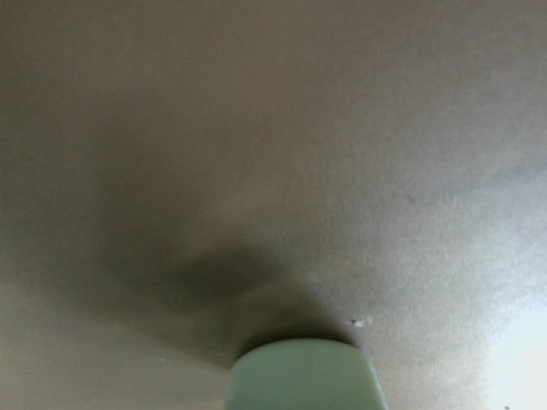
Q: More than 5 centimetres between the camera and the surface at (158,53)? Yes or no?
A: Yes
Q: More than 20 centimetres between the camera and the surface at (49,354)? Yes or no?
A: No
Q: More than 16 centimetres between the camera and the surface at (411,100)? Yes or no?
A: No
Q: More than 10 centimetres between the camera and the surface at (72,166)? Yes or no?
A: No
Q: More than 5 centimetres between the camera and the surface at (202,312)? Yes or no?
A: Yes
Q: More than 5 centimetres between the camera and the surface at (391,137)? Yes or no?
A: Yes
